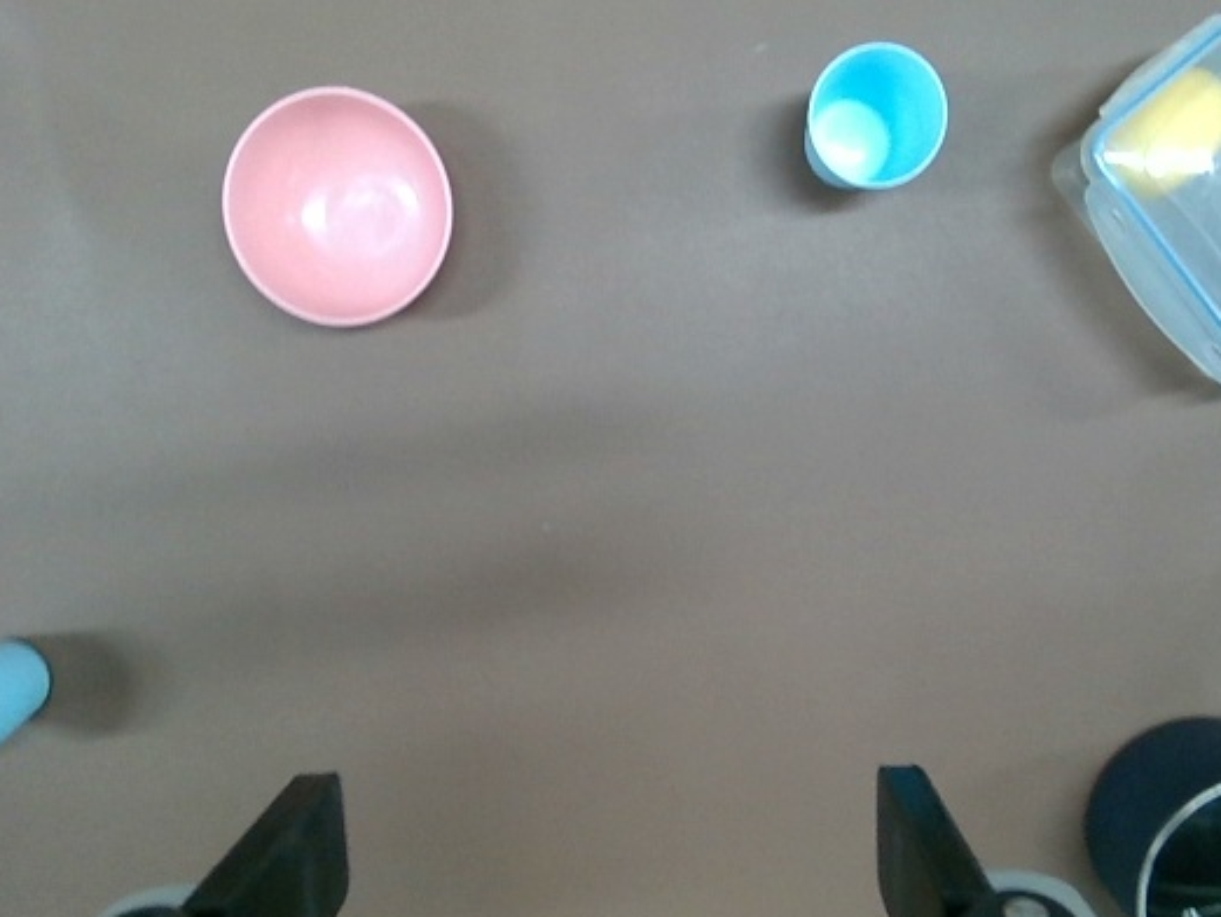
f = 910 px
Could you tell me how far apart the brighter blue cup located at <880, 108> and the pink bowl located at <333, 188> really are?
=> 13.5 inches
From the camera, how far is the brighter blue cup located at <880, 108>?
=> 22.0 inches
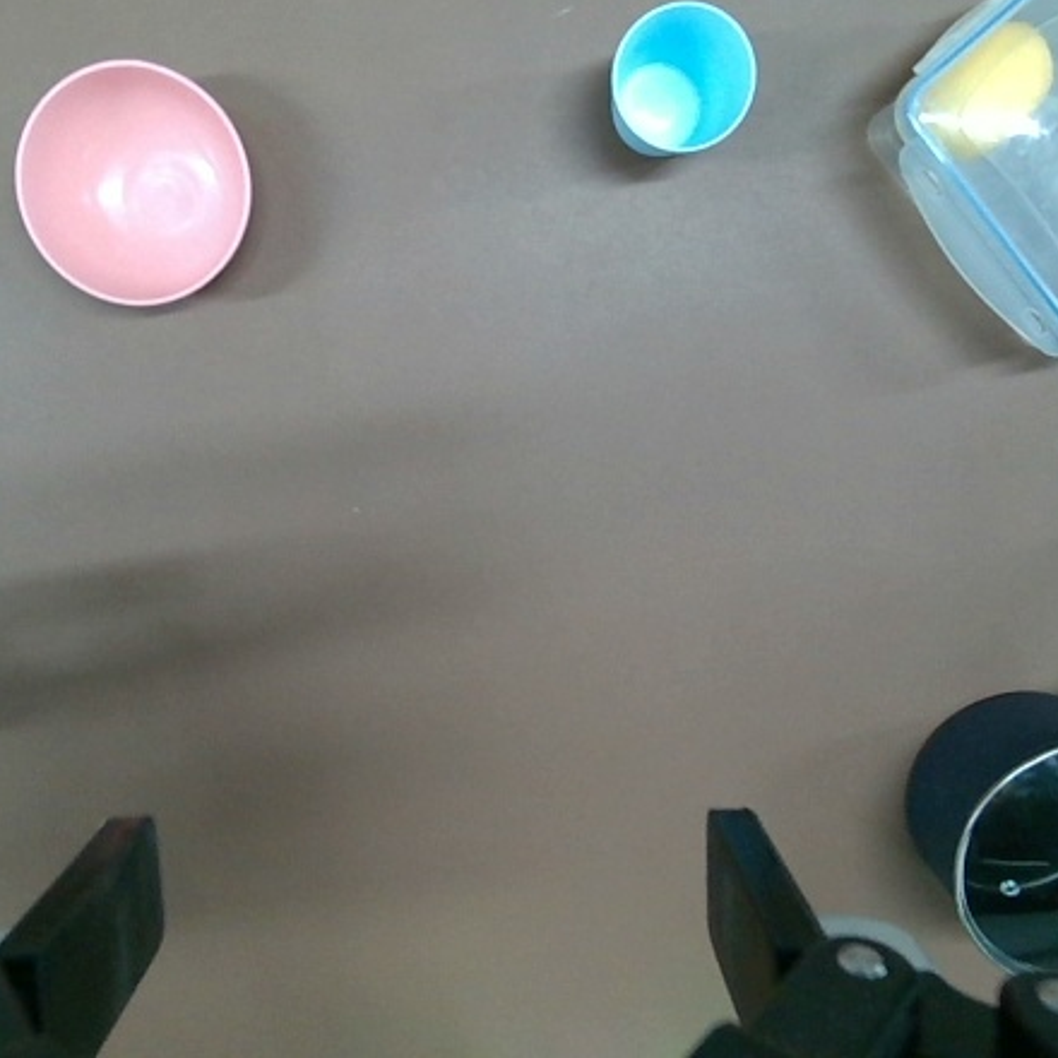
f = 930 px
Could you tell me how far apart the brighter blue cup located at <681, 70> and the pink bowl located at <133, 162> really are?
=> 13.3 inches
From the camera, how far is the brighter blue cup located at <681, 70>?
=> 22.1 inches
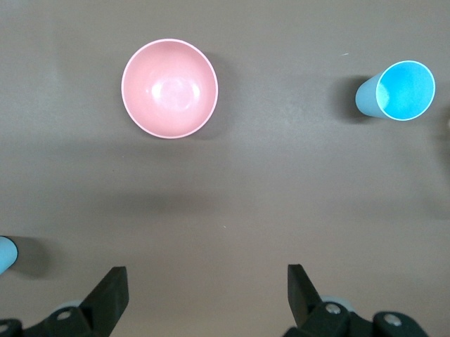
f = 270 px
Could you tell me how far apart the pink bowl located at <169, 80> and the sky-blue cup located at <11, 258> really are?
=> 15.7 inches
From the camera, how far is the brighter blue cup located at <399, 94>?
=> 16.0 inches
